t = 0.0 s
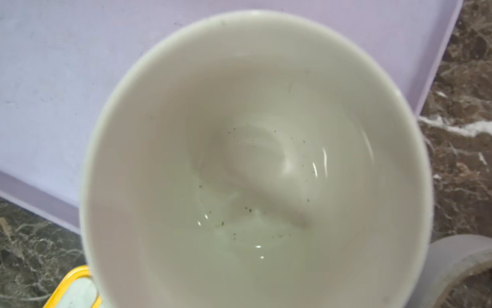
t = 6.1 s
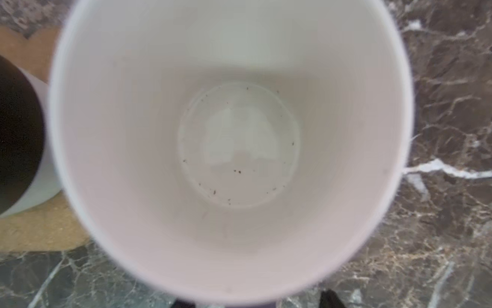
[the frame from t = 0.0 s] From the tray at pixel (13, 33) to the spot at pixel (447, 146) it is 267 mm.
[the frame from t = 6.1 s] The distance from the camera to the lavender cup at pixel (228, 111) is 144 mm.
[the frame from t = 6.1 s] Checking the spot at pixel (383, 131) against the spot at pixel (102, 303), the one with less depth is the spot at pixel (383, 131).
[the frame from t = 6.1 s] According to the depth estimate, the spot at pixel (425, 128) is 158 mm from the camera.
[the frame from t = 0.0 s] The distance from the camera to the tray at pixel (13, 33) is 159 mm.
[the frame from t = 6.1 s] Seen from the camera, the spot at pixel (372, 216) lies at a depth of 59 mm.
